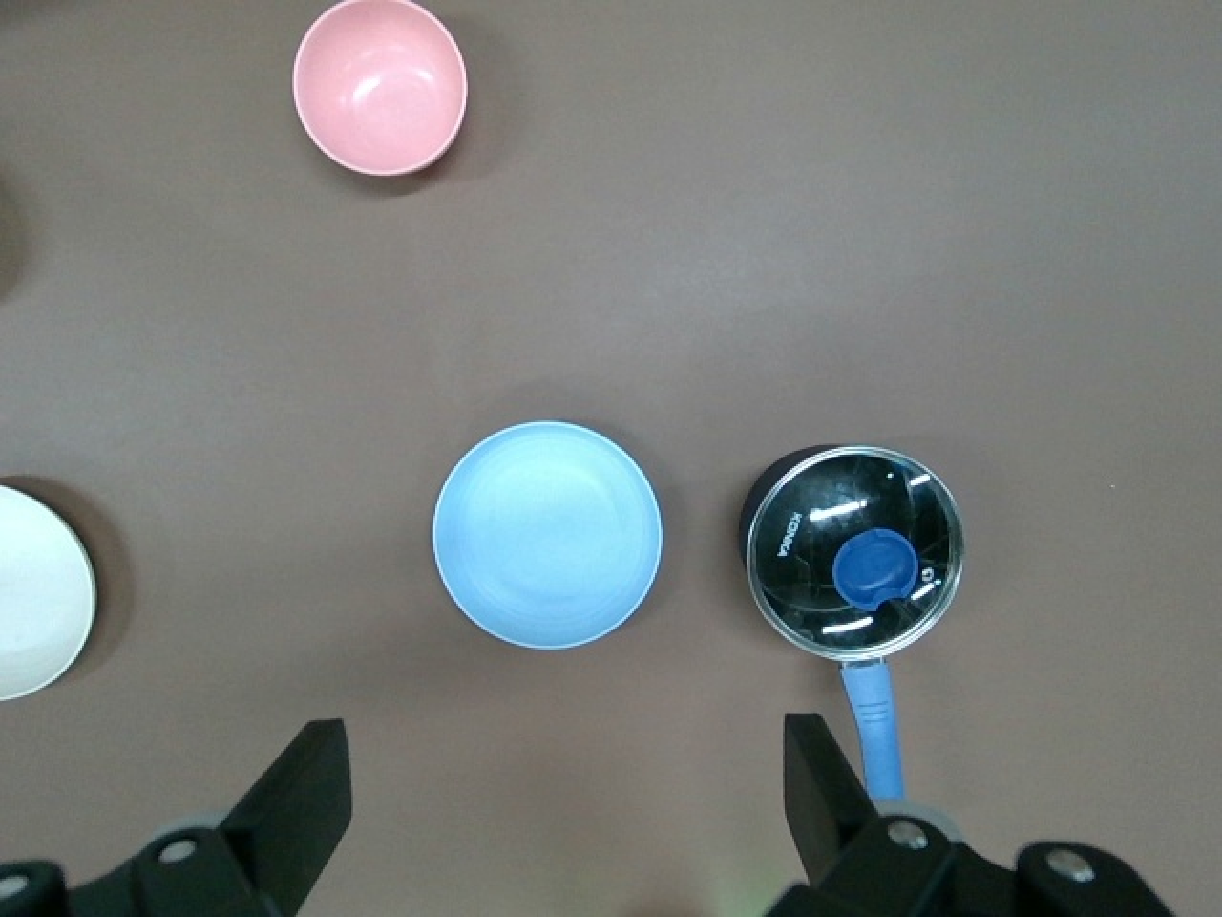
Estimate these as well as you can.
Toward the pink plate at (379, 75) in the image: is the light blue plate at (545, 520) moved up or down?
Up.
Is the 130 millimetres finger gap too small to fit the light blue plate at (545, 520)?
Yes.
Left or right: in which direction does the pink plate at (379, 75) need to move to be horizontally centred, with the camera kept still?
Right.
